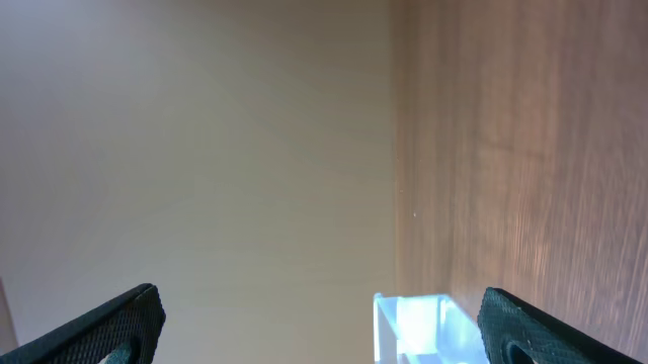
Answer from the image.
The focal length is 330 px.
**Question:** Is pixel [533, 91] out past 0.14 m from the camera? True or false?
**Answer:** True.

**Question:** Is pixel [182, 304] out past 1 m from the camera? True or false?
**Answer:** False.

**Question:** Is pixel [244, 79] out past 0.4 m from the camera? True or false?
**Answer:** True.

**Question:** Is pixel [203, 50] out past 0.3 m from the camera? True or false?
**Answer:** True.

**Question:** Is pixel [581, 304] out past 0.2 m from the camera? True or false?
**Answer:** True.

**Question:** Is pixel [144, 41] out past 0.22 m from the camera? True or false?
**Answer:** True.

